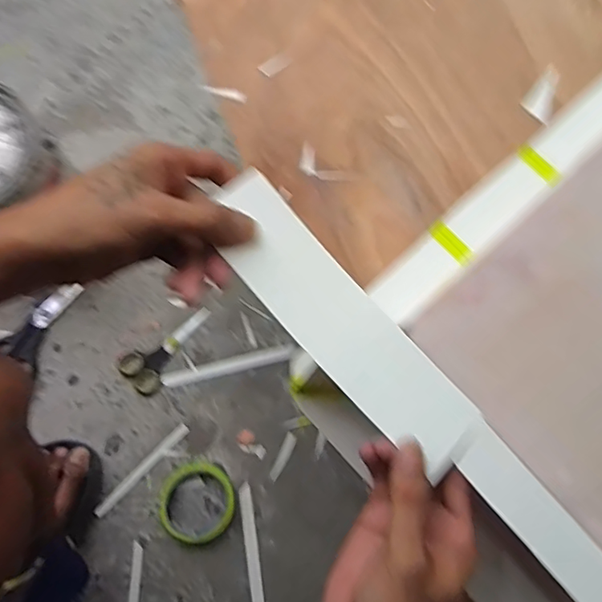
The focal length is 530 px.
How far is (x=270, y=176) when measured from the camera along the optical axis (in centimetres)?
53.1

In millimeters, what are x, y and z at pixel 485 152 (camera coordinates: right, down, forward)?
(190, -154, 549)

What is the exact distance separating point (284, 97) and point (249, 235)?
0.906ft

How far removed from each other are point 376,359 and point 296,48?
0.383 metres

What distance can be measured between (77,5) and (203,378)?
638 millimetres

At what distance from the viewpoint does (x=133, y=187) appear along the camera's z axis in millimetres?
302

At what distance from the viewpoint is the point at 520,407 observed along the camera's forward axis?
1.158 ft

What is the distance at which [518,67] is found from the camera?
57.1 centimetres

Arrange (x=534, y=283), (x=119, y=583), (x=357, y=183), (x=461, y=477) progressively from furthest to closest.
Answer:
(x=119, y=583), (x=357, y=183), (x=534, y=283), (x=461, y=477)

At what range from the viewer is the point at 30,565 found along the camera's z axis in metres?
0.389

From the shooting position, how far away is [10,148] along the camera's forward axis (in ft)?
1.883

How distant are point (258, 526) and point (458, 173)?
49.3cm

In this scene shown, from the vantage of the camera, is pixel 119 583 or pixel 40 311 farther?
pixel 40 311

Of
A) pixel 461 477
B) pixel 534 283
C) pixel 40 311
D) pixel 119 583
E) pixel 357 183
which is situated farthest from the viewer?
pixel 40 311

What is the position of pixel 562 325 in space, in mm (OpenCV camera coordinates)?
(182, 17, 370)

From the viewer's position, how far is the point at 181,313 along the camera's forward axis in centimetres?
74.7

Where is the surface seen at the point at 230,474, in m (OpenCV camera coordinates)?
(-0.091, 0.226, 0.691)

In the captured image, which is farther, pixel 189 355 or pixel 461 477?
pixel 189 355

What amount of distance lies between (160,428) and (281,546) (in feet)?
0.714

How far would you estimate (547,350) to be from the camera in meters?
0.366

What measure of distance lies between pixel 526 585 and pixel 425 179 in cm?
37.8

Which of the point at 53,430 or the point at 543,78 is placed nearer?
the point at 543,78

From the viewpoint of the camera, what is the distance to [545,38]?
1.904 ft
